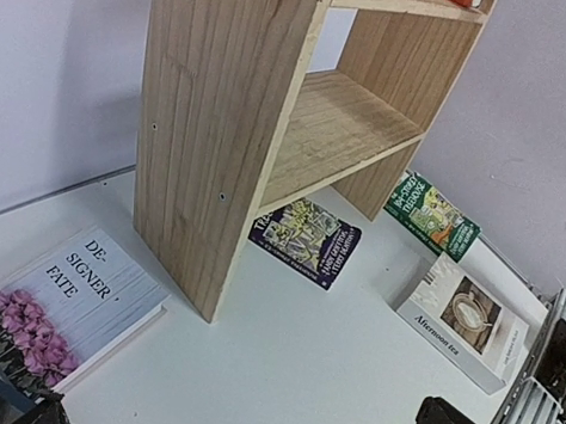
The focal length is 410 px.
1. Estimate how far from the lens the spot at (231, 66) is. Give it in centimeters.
~31.8 centimeters
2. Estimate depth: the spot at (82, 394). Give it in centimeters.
~39.8 centimeters
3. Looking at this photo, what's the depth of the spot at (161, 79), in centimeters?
~39.8 centimeters
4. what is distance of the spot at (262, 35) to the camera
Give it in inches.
~11.1 inches
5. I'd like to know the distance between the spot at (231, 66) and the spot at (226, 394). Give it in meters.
~0.369 meters
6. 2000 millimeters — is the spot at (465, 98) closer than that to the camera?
yes
